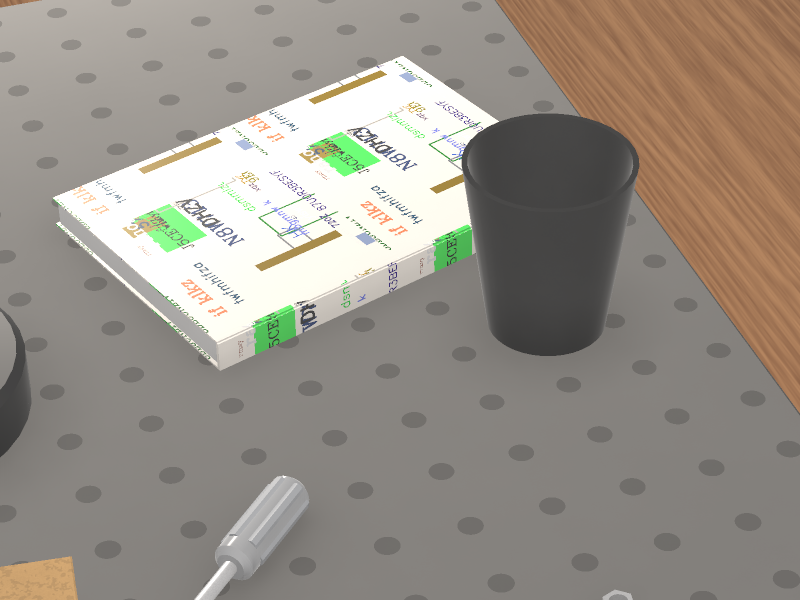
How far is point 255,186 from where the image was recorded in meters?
1.32

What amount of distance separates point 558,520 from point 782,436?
12.5 centimetres

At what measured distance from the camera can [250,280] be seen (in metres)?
1.25

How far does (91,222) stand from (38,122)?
0.444 feet

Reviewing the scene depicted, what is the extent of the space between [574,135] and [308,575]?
0.27 metres

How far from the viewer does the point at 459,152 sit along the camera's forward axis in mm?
1346

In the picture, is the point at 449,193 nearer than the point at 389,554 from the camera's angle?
No

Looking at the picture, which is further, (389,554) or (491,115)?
(491,115)

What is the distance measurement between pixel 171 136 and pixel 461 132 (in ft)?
0.55

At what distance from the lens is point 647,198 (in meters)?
2.84

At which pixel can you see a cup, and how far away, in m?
(548, 250), 1.178 m

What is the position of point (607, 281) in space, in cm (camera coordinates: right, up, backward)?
(10.3, 0.9, -121.2)

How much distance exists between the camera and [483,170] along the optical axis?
1.22 metres

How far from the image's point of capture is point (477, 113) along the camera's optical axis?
1377mm

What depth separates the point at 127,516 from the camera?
113.8 centimetres

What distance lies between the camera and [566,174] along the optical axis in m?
1.24

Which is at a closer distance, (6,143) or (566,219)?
(566,219)

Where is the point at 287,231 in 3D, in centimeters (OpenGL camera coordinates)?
(-5.9, 3.6, -128.8)
